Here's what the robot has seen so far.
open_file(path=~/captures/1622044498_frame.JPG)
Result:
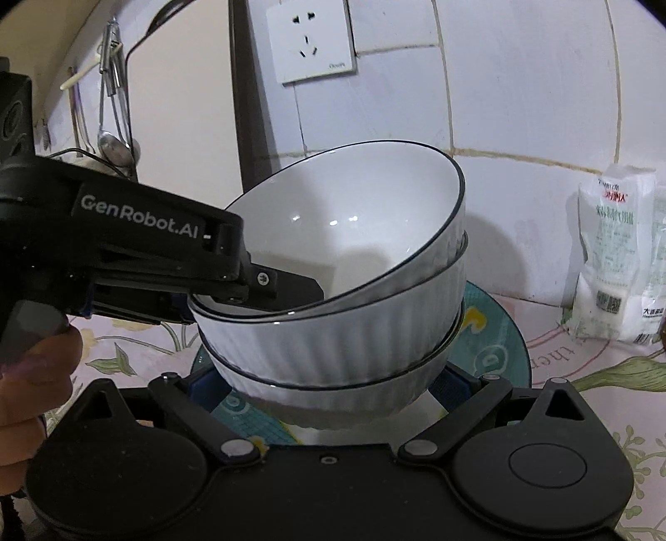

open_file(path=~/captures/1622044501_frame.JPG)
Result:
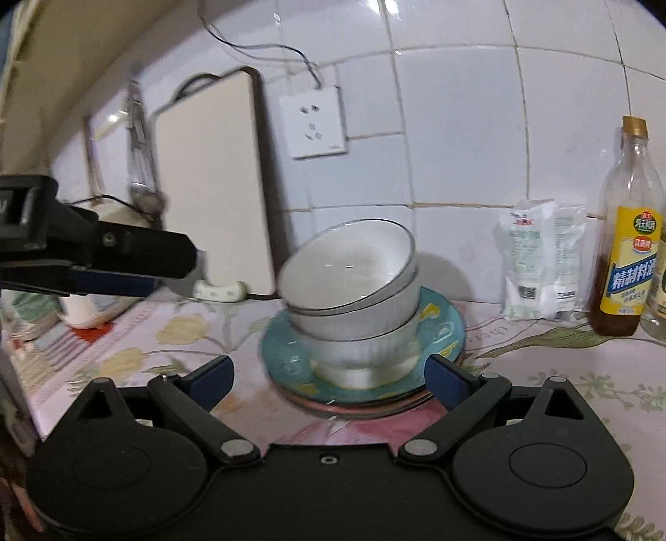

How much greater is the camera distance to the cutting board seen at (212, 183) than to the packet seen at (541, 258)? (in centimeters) 16.6 cm
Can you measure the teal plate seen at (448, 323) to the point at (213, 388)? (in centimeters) 24.9 cm
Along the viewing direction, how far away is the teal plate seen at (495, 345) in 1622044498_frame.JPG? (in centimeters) 16.9 cm
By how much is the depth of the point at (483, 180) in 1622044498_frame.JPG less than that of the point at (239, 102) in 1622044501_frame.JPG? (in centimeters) 15.4 cm
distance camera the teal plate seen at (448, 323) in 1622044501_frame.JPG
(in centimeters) 29.5 cm
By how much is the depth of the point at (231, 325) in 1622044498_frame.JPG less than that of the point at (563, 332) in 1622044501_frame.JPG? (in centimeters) 21.3 cm
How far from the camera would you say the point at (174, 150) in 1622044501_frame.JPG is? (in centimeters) 47.1 cm
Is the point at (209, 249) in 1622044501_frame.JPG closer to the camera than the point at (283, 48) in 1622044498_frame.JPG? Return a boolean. False
